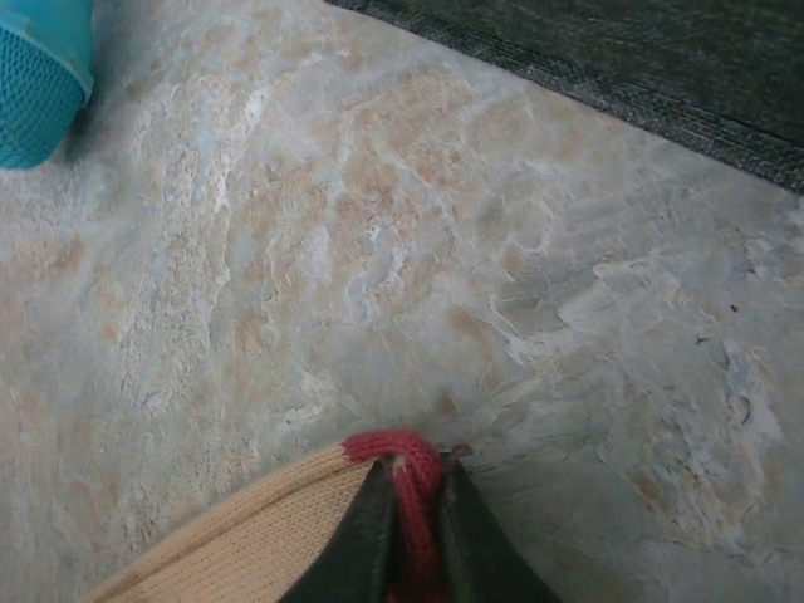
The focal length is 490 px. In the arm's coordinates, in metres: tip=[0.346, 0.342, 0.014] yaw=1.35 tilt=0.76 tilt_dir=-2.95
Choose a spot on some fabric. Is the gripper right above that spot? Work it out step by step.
Fabric: at (701, 74)
Where the gripper would land: (417, 481)
Offset right in the image ≈ 0.058 m
Offset up in the image ≈ 0.076 m
Image right, in the arm's axes = (cos(yaw), sin(yaw)) = (cos(1.35), sin(1.35)) = (0.219, 0.976)
Image up, in the arm's axes = (-sin(yaw), cos(yaw)) = (-0.976, 0.219)
Move = offset right × image right + offset up × image up = 0.058 × (0.219, 0.976) + 0.076 × (-0.976, 0.219) = (-0.061, 0.073) m
Goal = tip + move = (0.346, 0.342) + (-0.061, 0.073) = (0.285, 0.415) m
Distance to move = √((-0.061)² + 0.073²) = 0.095 m
Lined up (within 0.02 m)? 0.095 ≥ 0.02, so no
